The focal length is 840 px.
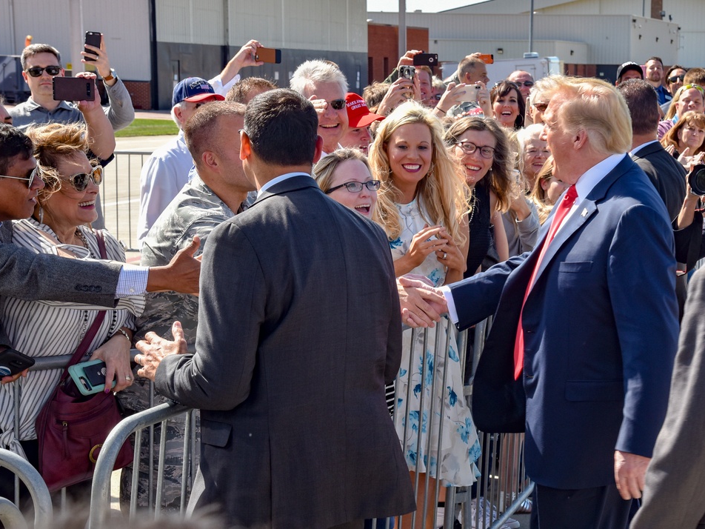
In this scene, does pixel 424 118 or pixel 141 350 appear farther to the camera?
pixel 424 118

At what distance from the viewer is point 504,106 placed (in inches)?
315

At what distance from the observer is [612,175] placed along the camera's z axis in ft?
9.59

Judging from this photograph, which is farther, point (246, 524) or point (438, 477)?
point (438, 477)

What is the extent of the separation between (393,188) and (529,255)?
1.30m

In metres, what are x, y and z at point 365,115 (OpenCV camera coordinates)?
(0.09, -1.01, 5.68)

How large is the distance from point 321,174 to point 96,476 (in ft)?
6.46

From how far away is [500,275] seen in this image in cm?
340

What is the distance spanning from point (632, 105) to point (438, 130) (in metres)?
1.63

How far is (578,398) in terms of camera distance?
2.85m

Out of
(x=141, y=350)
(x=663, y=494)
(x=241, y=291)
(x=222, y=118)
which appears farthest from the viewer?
(x=222, y=118)

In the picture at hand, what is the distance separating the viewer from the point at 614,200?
9.31ft

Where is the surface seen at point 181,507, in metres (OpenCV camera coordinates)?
(-0.59, 0.83, 2.87)

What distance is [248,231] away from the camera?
7.80ft

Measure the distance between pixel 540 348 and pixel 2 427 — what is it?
1986mm

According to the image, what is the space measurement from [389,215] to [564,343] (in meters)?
1.49

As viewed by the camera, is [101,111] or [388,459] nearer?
[388,459]

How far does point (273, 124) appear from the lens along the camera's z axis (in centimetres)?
249

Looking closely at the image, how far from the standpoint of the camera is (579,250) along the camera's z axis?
2.84 m

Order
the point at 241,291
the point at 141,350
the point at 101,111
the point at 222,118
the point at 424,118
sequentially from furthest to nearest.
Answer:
1. the point at 101,111
2. the point at 424,118
3. the point at 222,118
4. the point at 141,350
5. the point at 241,291

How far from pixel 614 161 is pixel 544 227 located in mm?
415

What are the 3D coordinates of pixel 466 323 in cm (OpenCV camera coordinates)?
(47, 24, 341)

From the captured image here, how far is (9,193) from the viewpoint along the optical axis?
3.03 metres
